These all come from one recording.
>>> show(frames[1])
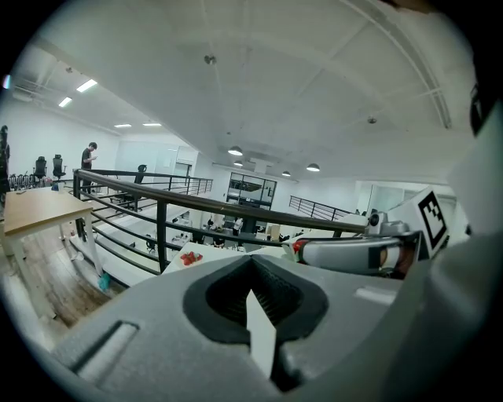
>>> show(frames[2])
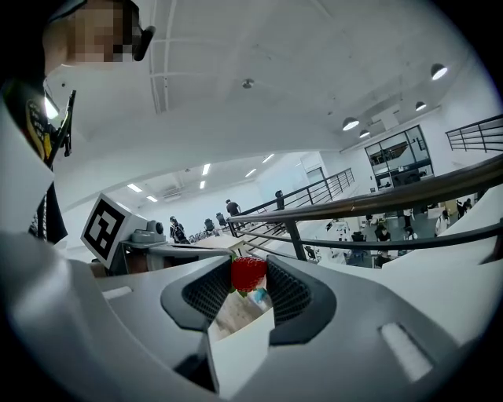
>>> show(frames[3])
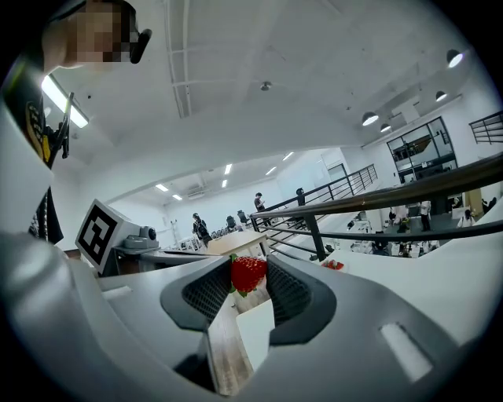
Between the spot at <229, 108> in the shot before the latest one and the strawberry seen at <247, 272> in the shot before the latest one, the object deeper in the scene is the spot at <229, 108> in the shot before the latest one.
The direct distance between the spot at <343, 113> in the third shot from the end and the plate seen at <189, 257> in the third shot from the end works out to 4.33 m.
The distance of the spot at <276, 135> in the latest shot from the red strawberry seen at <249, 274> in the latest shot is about 3.11 m.
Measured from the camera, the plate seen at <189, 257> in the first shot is 0.48 m away.
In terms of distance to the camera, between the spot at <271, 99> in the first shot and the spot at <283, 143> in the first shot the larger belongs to the spot at <283, 143> in the first shot.
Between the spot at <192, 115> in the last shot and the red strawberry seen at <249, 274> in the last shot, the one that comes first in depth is the red strawberry seen at <249, 274> in the last shot.
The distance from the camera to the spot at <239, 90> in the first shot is 2.55 m.
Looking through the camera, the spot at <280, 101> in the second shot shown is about 2.79 m away.
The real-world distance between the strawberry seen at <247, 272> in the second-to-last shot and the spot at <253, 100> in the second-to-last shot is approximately 3.66 m.
